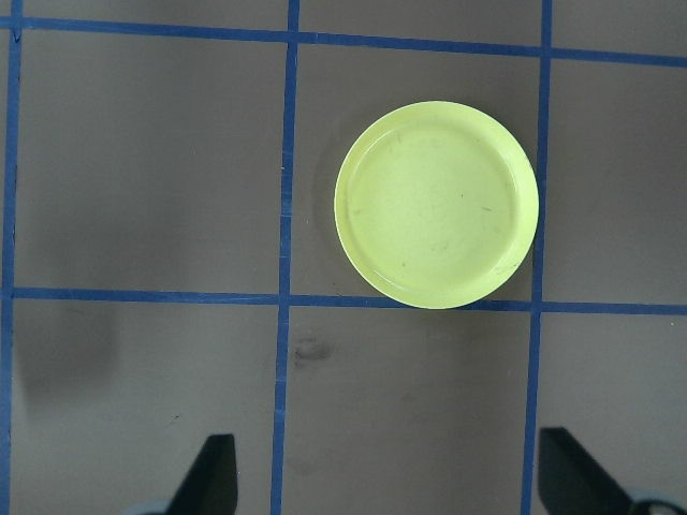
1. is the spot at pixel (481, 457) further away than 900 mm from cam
nope
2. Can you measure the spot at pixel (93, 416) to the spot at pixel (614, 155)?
roughly 53.8 cm
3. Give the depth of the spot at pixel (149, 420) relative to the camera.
roughly 44.8 cm
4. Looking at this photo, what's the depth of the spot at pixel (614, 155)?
roughly 46.9 cm
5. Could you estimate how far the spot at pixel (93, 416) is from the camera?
roughly 44.5 cm
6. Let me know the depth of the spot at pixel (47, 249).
roughly 43.8 cm
